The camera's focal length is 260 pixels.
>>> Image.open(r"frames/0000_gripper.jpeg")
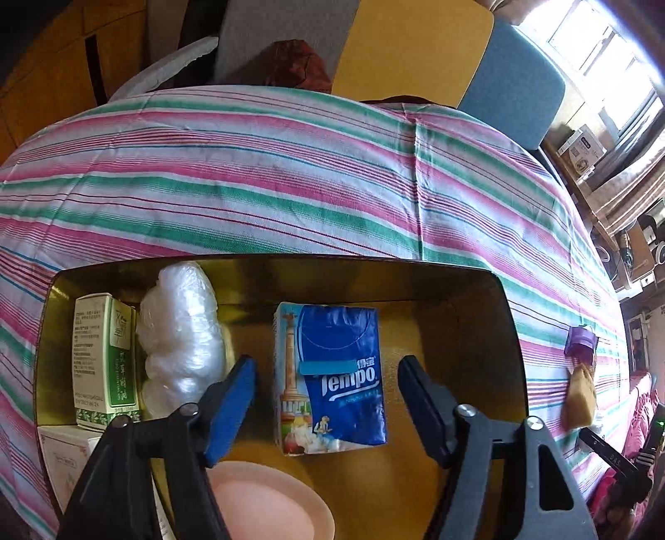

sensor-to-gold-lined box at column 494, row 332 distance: 5.4 in
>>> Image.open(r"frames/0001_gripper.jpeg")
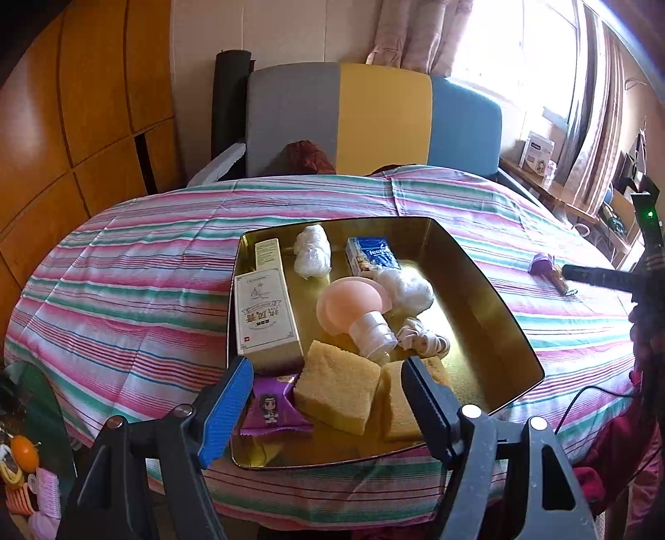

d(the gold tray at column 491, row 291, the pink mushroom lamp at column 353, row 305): 6.3 in
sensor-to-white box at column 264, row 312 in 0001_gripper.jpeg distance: 8.7 in
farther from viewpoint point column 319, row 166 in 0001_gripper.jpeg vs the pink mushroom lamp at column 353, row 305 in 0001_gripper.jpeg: point column 319, row 166 in 0001_gripper.jpeg
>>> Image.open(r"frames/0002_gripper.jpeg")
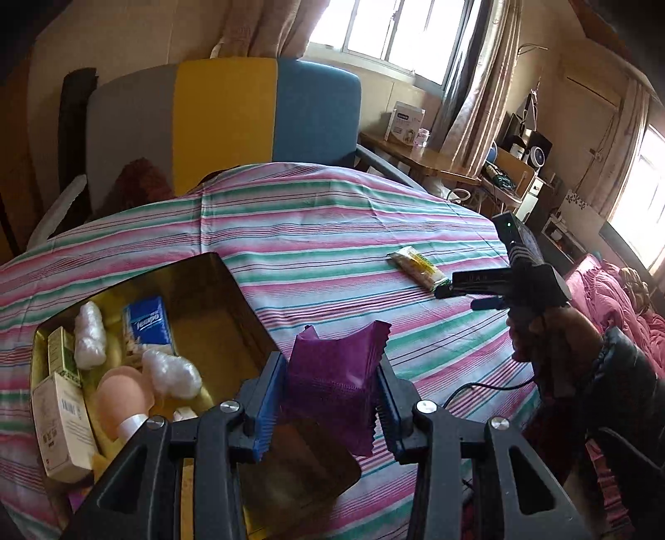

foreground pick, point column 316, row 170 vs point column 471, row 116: point column 316, row 170
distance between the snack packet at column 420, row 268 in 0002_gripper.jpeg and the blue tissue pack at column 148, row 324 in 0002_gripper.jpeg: 15.5 in
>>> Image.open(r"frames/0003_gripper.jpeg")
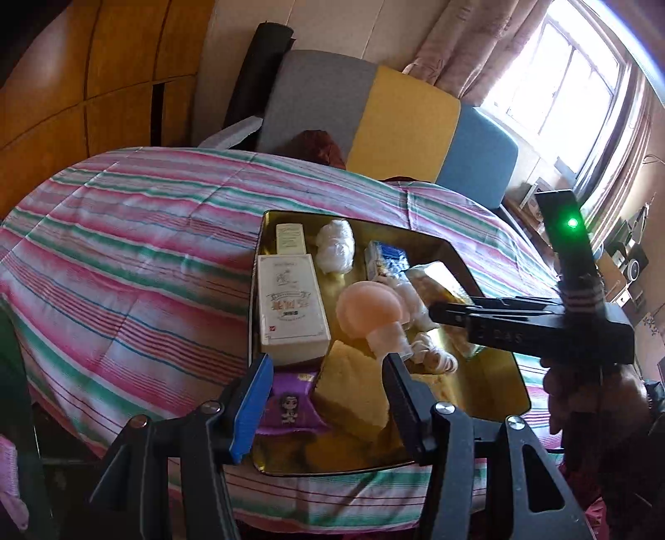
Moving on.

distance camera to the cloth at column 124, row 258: 9.8 in
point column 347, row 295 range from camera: 10.1 in
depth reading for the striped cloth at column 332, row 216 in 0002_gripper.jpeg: 19.1 in
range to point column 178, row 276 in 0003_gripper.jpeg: 10.1 in
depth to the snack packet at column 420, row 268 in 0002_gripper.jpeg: 15.9 in
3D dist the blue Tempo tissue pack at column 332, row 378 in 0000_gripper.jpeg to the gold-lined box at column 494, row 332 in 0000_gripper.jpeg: 4.3 in
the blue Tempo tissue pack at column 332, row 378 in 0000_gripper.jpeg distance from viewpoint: 4.4 in
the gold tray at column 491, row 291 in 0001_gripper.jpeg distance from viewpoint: 9.7 in
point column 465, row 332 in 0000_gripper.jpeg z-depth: 6.5 in
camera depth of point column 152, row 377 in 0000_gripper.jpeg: 3.3 in
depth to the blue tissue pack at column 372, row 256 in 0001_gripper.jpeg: 12.0 in
